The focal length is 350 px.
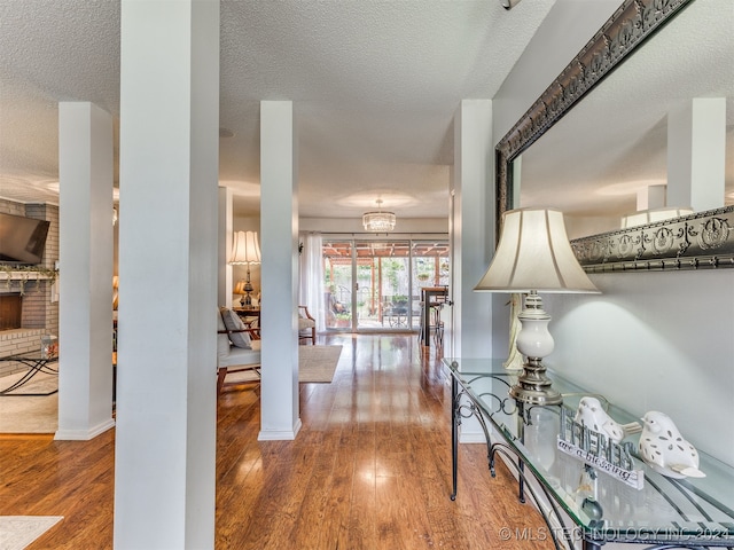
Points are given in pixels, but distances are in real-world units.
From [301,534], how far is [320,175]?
3.78m

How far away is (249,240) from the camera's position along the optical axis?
454 centimetres

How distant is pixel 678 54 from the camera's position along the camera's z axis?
0.97 m

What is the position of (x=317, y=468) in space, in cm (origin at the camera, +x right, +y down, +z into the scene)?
(-30, 117, 214)

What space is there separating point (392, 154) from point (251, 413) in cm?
282

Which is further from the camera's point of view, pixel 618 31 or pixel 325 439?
pixel 325 439

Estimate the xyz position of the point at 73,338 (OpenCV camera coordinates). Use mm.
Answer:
(-2167, 471, 2609)

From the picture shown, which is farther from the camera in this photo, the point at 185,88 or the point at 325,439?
the point at 325,439

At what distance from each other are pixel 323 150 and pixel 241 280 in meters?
4.19

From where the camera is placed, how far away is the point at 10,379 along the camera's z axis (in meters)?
4.14

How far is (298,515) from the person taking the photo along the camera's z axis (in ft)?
5.64

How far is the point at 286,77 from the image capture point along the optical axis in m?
2.25

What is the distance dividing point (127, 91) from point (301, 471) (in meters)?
2.05

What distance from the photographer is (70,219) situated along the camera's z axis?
2656 mm

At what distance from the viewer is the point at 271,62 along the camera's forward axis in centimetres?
210

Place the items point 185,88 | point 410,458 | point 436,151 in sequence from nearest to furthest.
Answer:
point 185,88 < point 410,458 < point 436,151

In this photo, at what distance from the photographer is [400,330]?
7.65m

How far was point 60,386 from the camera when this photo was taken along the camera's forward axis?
262cm

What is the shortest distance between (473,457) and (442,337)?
140 inches

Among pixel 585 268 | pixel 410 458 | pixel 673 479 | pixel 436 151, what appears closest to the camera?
pixel 673 479

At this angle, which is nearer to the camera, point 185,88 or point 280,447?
point 185,88

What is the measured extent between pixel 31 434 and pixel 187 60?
10.4 ft

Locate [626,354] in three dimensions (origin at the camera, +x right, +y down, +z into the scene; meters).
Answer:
(0.88, 0.27, 1.19)
